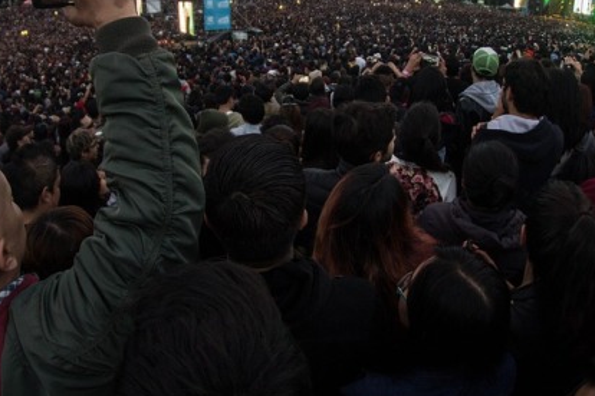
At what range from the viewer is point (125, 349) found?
1118 mm

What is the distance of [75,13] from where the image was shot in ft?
4.75

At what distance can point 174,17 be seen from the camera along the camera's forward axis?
39855 mm

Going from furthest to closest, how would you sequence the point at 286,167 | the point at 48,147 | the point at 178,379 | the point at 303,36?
the point at 303,36
the point at 48,147
the point at 286,167
the point at 178,379

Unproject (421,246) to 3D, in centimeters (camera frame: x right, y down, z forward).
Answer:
(47, 18, 229)

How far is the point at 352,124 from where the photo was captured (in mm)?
3188

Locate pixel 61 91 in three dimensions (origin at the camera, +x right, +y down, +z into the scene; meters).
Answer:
(-8.28, -3.78, 21.59)

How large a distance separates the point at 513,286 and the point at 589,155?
186 centimetres

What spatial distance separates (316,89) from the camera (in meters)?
7.16

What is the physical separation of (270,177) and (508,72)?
209 centimetres

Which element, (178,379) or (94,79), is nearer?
(178,379)

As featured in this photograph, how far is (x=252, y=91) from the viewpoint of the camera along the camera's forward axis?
8430mm

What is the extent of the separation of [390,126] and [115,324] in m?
2.19

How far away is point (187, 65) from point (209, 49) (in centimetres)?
562

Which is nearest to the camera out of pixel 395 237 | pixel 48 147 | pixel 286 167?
pixel 286 167

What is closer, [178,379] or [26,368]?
[178,379]

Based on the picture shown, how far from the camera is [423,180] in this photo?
3.10 m

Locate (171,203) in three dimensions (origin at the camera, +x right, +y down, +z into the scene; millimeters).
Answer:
(-272, 10, 1340)

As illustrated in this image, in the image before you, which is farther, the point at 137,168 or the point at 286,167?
the point at 286,167

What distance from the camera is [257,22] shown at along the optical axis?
129 feet

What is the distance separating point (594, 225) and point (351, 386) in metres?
0.93

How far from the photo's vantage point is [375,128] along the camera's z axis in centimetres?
316

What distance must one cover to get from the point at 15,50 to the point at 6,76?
7571mm
